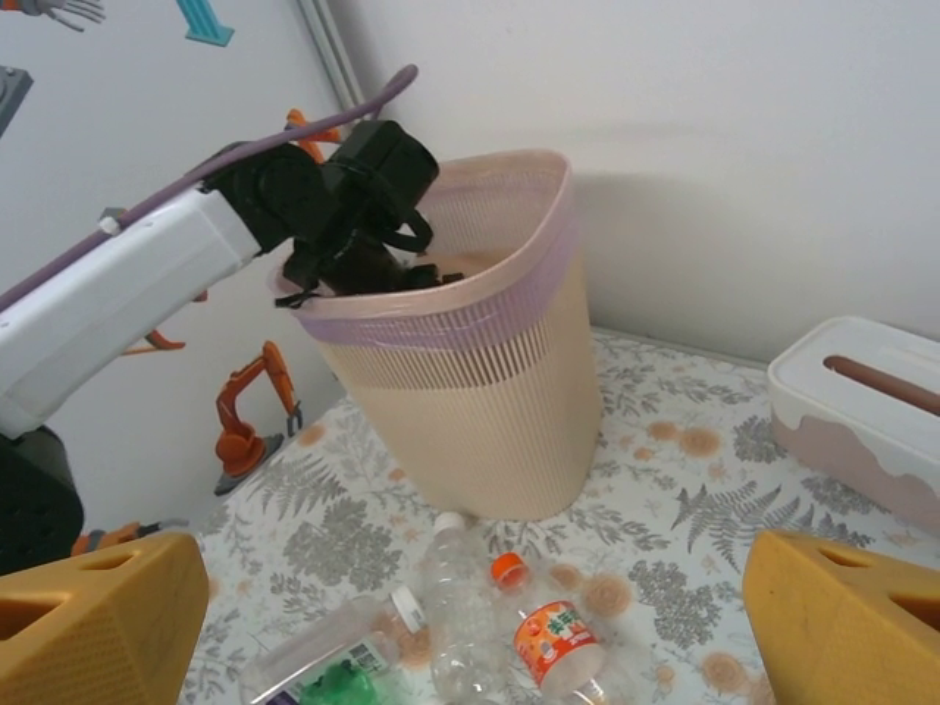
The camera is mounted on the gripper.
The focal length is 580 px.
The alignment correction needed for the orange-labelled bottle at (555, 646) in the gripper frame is 6 centimeters right and 31 centimeters down.
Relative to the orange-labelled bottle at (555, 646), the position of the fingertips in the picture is higher.
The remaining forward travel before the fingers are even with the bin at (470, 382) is 33 centimeters.
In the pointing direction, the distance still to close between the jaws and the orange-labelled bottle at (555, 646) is 22 centimeters.
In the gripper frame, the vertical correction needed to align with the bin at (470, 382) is 15 centimeters down.
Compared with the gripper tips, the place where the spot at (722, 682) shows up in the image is lower.
